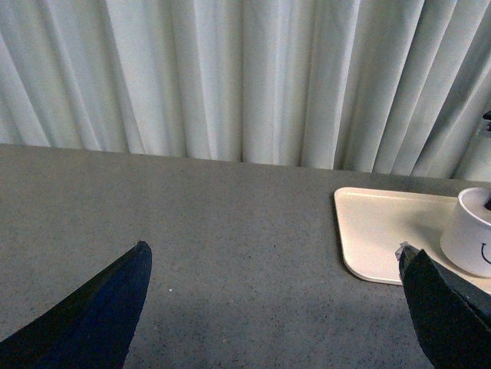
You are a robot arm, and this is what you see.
Query: fingertips—the mug at (469, 242) distance?
Result: Around 15.4 inches.
Query: camera to the plate at (375, 231) distance pls
Result: Around 19.4 inches.
Query: Does the plate at (375, 231) sit on the left-hand side of the gripper in this picture?
Result: No.
